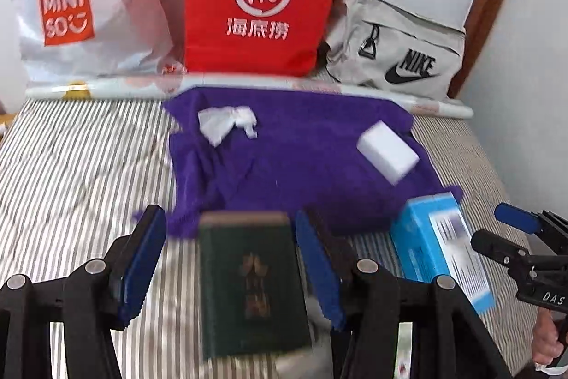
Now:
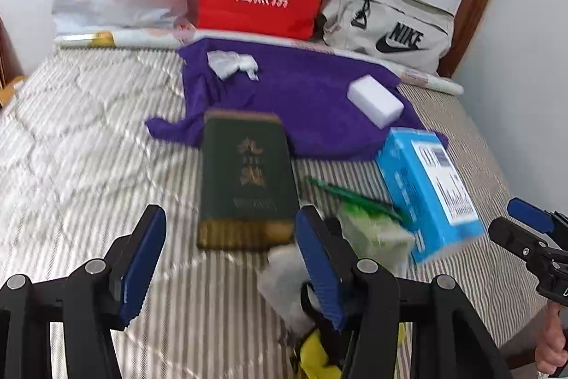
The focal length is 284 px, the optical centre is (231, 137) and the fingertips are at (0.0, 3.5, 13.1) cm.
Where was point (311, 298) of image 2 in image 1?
out of view
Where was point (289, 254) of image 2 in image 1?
[298, 363]
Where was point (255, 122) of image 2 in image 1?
[258, 227]
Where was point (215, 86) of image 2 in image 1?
[208, 158]
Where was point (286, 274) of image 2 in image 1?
out of view
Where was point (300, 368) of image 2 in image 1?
out of view
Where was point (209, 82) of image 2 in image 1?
[201, 156]
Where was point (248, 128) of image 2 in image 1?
[250, 236]
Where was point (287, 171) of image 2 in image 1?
[295, 291]
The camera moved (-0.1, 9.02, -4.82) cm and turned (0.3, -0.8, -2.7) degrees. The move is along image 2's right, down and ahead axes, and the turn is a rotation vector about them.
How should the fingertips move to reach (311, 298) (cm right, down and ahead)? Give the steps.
Match in image 1: out of view, so can't triangulate
Estimated depth ≈ 19.3 cm
Right of the camera ≈ 6.3 cm
Down from the camera ≈ 12.7 cm
Offset = (right, down, depth) - fingertips = (6.3, 12.7, 19.3) - (0.0, 3.5, 13.1) = (6.3, 9.2, 6.2) cm
Between the fingers? no
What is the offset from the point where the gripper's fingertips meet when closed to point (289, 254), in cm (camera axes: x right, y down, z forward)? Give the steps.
Match in image 1: (298, 363)
Lens distortion: too large to triangulate
Estimated depth ≈ 21.7 cm
Right of the camera ≈ 4.8 cm
Down from the camera ≈ 9.6 cm
Offset = (right, down, depth) - fingertips = (4.8, 9.6, 21.7) - (0.0, 3.5, 13.1) = (4.8, 6.1, 8.6) cm
Between the fingers? no
